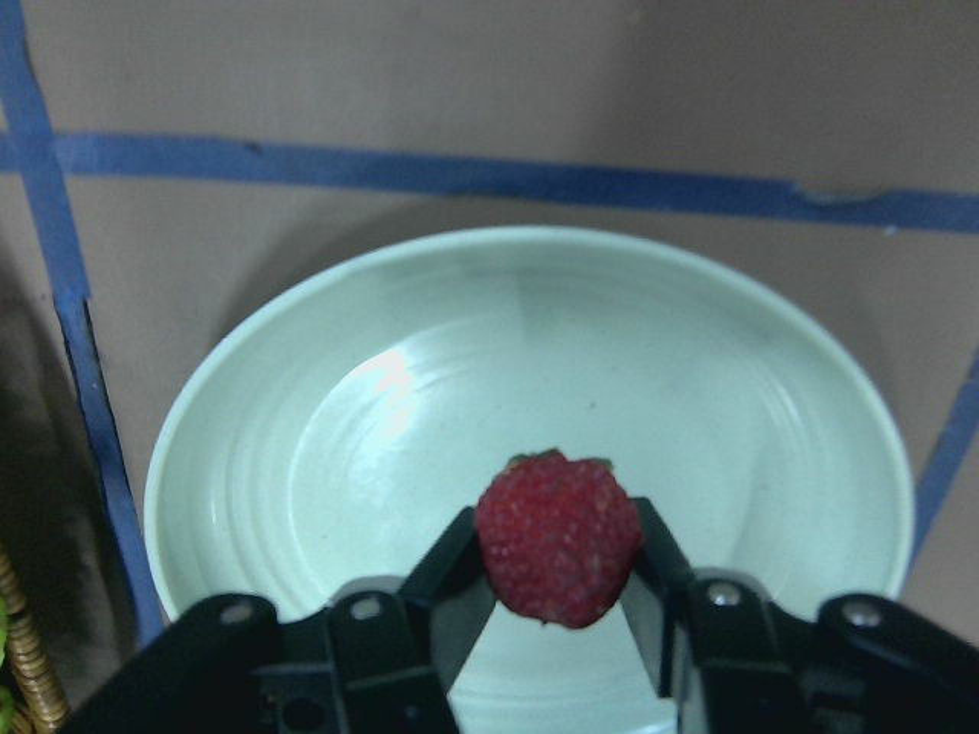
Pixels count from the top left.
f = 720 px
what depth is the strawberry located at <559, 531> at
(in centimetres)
The strawberry located at <559, 531> sits about 12 centimetres away.

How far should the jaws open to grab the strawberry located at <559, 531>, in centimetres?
Best guess: 3 centimetres.

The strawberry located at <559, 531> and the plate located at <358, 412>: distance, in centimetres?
My estimate is 8 centimetres.

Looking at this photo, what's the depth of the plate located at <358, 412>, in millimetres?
About 184 millimetres.

